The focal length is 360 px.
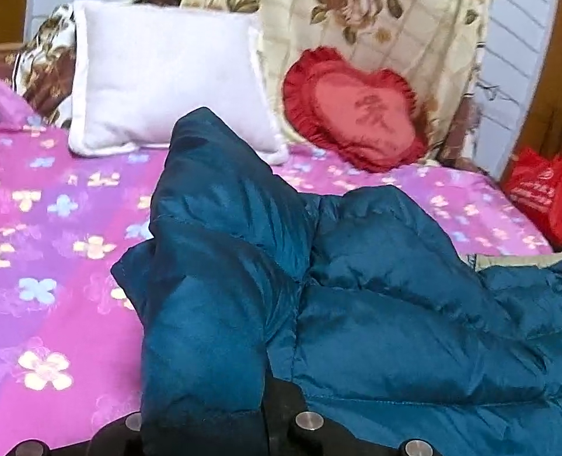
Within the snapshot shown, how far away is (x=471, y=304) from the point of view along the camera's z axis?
0.16 meters

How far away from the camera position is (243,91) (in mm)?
687

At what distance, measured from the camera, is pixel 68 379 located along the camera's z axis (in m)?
0.21

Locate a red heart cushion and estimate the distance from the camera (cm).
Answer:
[352,108], 91.8 cm

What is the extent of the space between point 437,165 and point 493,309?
3.082 feet

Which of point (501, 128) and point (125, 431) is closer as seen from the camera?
point (125, 431)

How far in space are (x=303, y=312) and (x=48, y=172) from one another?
46.9 cm

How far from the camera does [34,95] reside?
1.947ft

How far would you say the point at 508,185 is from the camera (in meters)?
1.28

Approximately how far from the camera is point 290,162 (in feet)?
2.43

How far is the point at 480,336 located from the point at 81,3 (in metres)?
0.84

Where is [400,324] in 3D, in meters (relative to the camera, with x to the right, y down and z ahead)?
(0.049, 0.037, 0.135)

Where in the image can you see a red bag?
[545, 190]

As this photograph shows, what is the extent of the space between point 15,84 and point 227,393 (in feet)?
2.78

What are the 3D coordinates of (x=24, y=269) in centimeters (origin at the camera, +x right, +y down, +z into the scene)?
(-24.2, 3.4, 27.7)

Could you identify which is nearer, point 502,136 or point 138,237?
point 138,237

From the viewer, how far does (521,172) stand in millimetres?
1239

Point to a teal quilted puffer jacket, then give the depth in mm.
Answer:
(428, 318), 143 mm

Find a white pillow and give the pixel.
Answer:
(161, 80)

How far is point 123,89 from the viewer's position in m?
0.56

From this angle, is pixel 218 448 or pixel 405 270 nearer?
pixel 218 448
